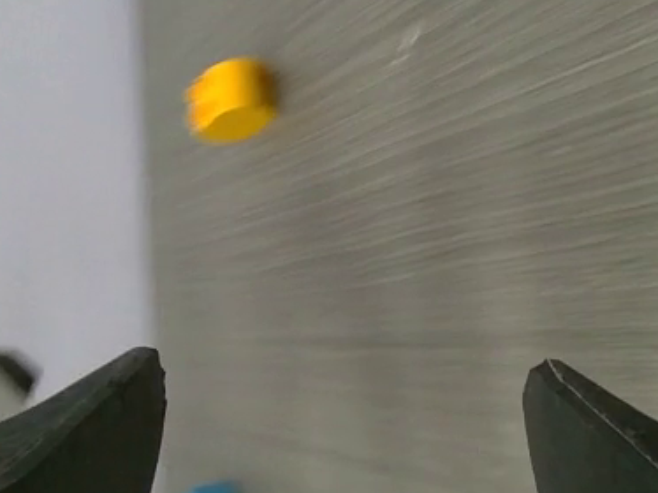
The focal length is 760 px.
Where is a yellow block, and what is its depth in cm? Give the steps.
Pixel: (231, 94)
Edge pixels: (187, 104), (273, 97)
Size in pixels = sqrt((273 - 187)^2 + (104 - 97)^2) = 86 px
True size: about 5.4 cm
Distance from the camera = focal length * true size / size in pixels = 760 * 5.4 / 86 = 47.7 cm
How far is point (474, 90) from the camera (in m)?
0.319
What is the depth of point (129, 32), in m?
0.720
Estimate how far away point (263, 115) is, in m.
0.474
